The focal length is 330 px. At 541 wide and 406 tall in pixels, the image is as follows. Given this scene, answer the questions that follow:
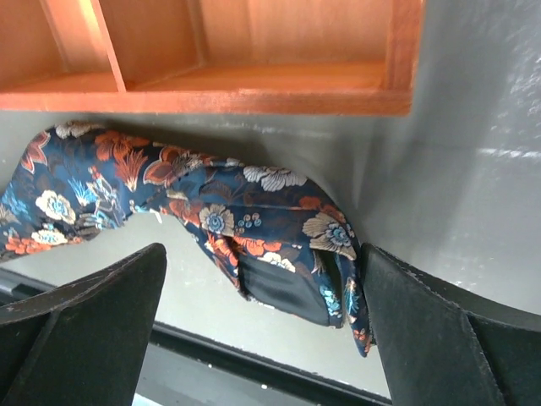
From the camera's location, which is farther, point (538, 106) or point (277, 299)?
point (277, 299)

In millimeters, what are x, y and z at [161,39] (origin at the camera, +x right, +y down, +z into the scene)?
(-41, -62, 123)

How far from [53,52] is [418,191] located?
0.19 meters

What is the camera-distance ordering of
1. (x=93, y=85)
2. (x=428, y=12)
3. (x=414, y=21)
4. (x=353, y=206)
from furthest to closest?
(x=353, y=206) → (x=93, y=85) → (x=428, y=12) → (x=414, y=21)

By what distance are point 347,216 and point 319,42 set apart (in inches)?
3.07

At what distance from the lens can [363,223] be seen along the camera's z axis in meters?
0.16

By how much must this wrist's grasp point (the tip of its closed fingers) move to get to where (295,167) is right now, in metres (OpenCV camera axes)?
(0.015, -0.038, 0.007)

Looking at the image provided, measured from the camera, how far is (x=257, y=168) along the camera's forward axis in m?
0.15

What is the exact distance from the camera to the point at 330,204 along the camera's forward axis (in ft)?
0.46

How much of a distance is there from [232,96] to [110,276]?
0.07 m

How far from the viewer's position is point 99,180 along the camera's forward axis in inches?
6.82

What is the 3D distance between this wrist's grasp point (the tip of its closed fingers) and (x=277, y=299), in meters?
0.05

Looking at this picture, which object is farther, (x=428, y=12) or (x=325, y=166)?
(x=325, y=166)

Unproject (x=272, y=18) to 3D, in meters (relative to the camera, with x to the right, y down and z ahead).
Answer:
(0.001, -0.070, 0.123)

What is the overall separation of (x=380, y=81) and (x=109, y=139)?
139 mm

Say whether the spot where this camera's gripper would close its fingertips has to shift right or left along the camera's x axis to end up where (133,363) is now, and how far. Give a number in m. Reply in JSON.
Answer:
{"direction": "left", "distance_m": 0.043}

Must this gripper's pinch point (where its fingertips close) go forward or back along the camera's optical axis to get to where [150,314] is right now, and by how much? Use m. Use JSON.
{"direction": "back", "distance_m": 0.022}

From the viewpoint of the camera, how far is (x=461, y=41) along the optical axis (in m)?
0.11

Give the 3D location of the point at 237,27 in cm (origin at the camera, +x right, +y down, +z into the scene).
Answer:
(-1.3, -7.0, 12.9)

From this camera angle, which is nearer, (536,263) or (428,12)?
(428,12)

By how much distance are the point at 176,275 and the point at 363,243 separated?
148 millimetres

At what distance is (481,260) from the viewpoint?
0.475ft

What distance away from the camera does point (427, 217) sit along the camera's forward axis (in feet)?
0.47

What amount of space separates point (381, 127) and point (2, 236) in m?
0.27

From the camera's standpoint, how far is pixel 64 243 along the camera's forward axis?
0.24 meters

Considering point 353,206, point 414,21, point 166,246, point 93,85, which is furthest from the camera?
point 166,246

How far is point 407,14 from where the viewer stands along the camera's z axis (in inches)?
2.76
